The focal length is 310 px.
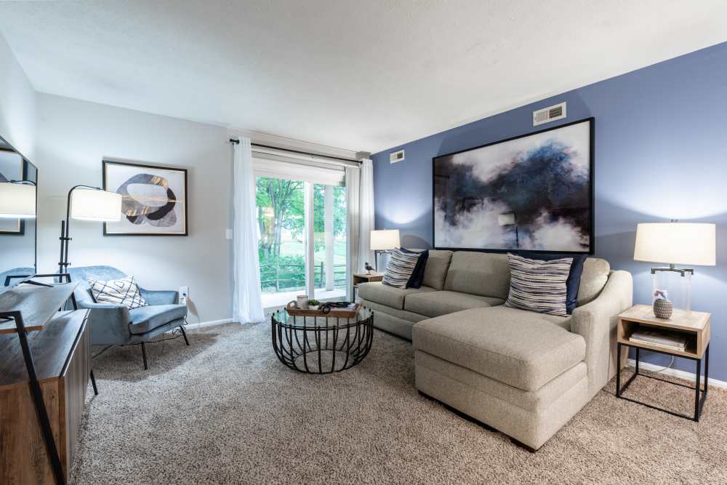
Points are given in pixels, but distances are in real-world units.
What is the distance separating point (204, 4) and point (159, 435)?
2452 millimetres

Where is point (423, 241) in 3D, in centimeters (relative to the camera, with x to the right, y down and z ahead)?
(83, -2, 437)

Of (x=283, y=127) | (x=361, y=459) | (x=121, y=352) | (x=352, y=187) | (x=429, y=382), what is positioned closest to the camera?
(x=361, y=459)

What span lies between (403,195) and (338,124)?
1.43m

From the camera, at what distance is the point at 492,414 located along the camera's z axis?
5.63 feet

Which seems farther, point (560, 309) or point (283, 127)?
point (283, 127)

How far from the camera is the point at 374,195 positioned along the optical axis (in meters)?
5.19

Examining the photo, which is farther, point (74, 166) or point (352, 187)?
point (352, 187)

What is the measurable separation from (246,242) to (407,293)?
6.76 feet

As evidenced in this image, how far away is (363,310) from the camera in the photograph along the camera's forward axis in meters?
2.83

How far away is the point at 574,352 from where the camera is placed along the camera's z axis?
1815 millimetres

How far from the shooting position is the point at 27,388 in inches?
44.0

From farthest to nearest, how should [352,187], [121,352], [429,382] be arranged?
1. [352,187]
2. [121,352]
3. [429,382]

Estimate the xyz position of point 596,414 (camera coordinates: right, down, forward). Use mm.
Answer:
(1413, 1045, 1909)

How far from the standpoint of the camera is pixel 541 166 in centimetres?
308

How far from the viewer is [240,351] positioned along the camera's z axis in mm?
2957

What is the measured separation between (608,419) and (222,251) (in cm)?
390

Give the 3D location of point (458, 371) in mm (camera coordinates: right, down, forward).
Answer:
(566, 768, 1879)

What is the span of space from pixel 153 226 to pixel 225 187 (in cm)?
90

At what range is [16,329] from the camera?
3.48ft

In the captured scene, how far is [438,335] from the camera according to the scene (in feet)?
6.46

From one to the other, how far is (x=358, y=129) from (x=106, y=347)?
3568 mm

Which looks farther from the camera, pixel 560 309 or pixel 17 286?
pixel 560 309
